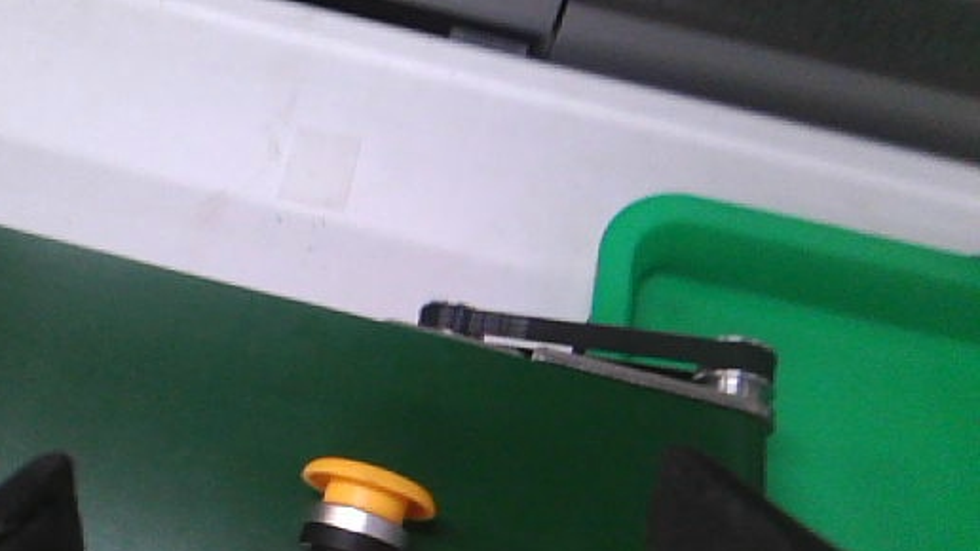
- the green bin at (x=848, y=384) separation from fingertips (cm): 31.9
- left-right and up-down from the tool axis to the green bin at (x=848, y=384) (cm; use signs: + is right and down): [19.0, 10.4]
